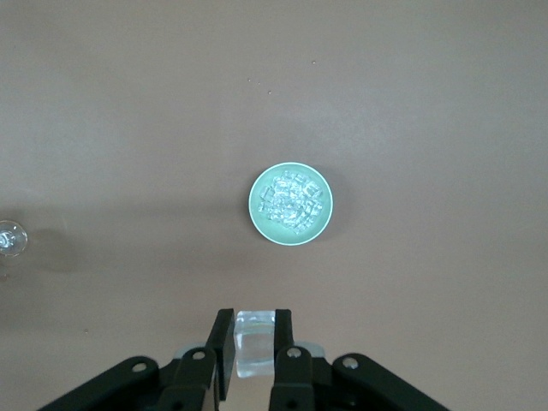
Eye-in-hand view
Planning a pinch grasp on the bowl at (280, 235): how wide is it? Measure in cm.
~13.7 centimetres
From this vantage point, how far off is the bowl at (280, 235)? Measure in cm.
~56.2 centimetres
